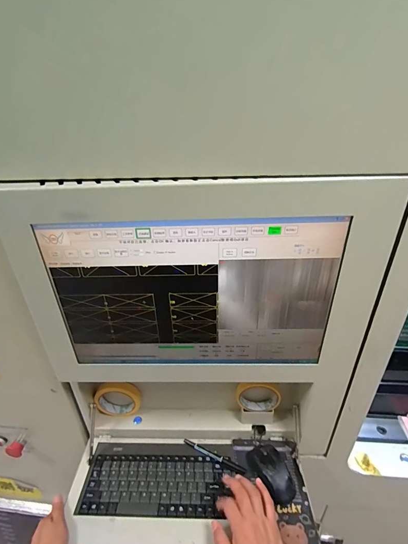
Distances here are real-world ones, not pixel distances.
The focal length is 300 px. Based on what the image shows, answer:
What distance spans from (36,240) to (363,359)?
525 millimetres

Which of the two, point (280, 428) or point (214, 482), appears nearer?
point (214, 482)

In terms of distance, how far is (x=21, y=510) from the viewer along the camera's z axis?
0.805 metres

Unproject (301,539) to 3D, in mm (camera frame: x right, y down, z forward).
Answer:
(158, 433, 470)

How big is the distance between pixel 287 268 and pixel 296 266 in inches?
0.47

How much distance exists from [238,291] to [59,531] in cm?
48.7

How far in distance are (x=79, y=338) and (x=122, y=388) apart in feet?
0.685

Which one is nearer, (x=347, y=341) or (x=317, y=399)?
(x=347, y=341)

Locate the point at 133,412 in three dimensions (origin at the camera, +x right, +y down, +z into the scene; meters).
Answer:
(-0.156, 0.307, 0.642)

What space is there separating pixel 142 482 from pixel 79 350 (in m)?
0.291

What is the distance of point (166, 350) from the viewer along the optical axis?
495 millimetres

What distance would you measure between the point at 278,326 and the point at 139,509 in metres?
0.413

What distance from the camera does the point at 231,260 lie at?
1.351ft

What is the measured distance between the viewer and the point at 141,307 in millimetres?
451

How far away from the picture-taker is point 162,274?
1.392 feet

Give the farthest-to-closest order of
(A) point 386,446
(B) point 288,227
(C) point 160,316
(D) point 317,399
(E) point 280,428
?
(A) point 386,446
(E) point 280,428
(D) point 317,399
(C) point 160,316
(B) point 288,227

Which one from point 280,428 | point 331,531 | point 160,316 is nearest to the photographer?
point 160,316

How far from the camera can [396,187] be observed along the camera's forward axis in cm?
36.5

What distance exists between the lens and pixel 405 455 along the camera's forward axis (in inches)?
26.11

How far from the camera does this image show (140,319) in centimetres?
46.4

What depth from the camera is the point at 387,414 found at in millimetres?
893

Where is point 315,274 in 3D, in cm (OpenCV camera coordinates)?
(15.3, 0.4, 41.8)

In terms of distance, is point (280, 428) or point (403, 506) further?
point (403, 506)
